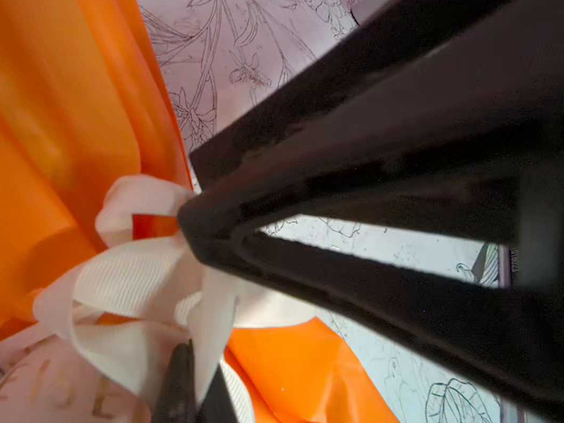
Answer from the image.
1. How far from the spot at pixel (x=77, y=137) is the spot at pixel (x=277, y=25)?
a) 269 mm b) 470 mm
a
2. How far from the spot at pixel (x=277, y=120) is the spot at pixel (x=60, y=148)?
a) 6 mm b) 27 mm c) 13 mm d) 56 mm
d
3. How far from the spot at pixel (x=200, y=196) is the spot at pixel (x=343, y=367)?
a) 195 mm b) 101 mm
b
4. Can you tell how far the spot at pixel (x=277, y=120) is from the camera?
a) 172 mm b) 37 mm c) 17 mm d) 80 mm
d
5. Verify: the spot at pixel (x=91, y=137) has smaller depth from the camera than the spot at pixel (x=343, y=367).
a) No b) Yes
b
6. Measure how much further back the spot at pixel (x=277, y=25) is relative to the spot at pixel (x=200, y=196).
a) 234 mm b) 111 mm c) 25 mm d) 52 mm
a
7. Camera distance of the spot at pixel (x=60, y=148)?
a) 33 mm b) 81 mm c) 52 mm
b
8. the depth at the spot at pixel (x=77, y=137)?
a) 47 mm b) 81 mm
b
